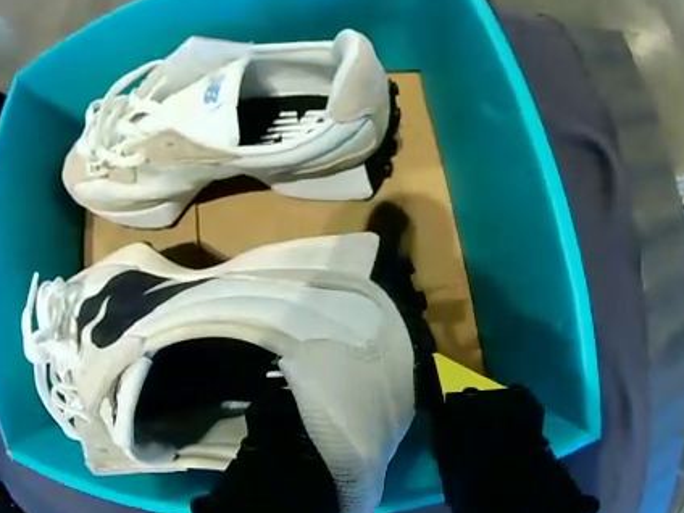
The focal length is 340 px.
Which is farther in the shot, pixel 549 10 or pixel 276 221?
pixel 549 10

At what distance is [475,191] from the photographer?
0.21 m

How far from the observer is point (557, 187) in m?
0.13

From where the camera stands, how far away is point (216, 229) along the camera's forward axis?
11.00 inches

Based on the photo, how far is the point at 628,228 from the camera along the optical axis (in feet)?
0.87

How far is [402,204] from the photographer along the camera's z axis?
27.3 cm

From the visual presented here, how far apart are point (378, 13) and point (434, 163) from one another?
0.436ft

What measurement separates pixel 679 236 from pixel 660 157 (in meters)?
0.10

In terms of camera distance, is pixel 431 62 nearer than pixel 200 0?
No

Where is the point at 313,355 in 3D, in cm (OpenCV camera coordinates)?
(-0.7, 2.4, 8.0)

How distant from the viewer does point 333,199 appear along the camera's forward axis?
27.1cm

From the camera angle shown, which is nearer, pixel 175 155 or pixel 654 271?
pixel 175 155

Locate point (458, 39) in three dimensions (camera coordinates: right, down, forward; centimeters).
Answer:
(6.8, -13.5, 17.0)

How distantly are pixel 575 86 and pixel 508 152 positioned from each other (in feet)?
0.78

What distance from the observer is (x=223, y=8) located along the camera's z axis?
0.17 m

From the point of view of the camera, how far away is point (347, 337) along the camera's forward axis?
0.286 ft

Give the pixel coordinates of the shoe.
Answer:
(231, 352)

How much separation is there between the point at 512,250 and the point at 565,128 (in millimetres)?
199
